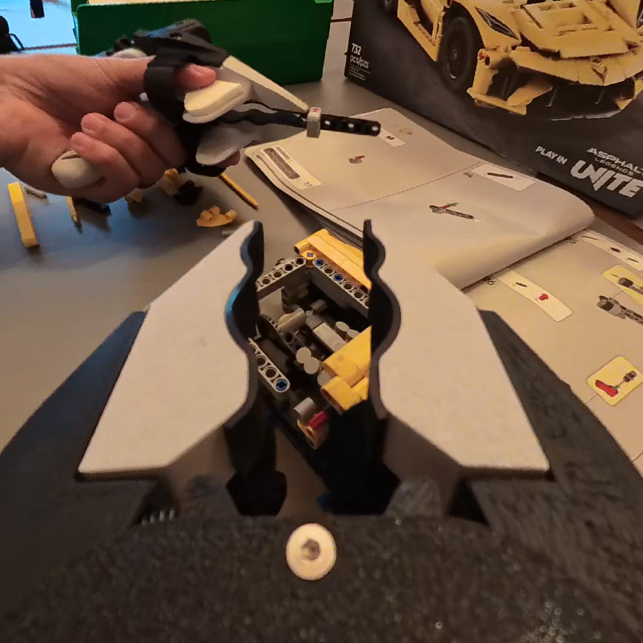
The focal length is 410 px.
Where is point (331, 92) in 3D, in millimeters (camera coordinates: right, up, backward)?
(12, 295, -489)

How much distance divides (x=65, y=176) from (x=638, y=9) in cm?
41.3

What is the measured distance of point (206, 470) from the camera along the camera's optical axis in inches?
2.77

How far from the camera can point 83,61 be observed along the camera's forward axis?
235 millimetres

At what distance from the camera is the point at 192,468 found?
68 millimetres

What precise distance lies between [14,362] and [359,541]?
252mm

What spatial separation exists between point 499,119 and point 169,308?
0.412 metres

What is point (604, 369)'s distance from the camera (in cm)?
24.7

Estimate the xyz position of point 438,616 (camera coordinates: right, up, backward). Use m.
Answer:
(0.012, -0.031, -0.049)

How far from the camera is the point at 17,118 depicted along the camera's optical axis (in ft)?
0.744

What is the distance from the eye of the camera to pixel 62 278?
10.78 inches

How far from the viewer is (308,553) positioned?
0.188 feet

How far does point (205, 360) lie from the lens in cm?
8.3

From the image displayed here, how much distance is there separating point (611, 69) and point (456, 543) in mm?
397

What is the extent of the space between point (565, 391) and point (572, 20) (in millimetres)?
377

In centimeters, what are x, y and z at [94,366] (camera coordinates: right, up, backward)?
(-4.4, -0.8, -8.1)

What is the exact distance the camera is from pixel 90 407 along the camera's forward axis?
0.243 feet
